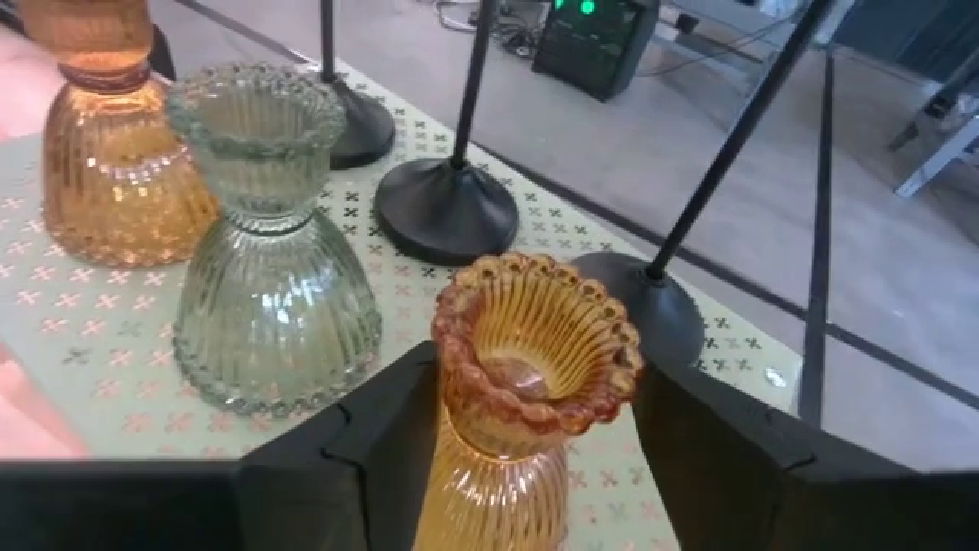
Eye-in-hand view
> Gripper needs to face the ribbed amber holder at x=536, y=335. What's the shift across and up/down? Use m. Positive means right and up.
[0.000, 0.003]
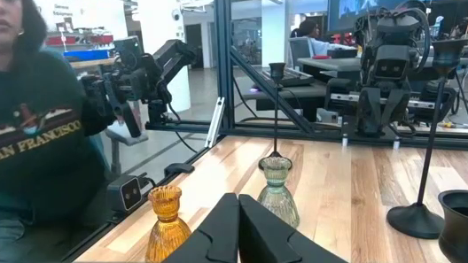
> Gripper needs to face the black holder at x=411, y=220. What's the shift across and up/down? Use m. Count right and up as positive.
[0.256, -0.157]
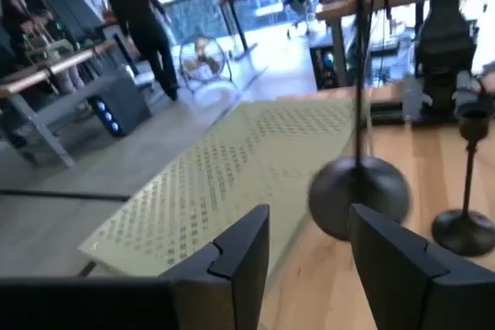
> Gripper needs to face the black candle stick holder at x=464, y=232. What's the shift across and up/down? Use m. Positive means right and up.
[0.201, -0.134]
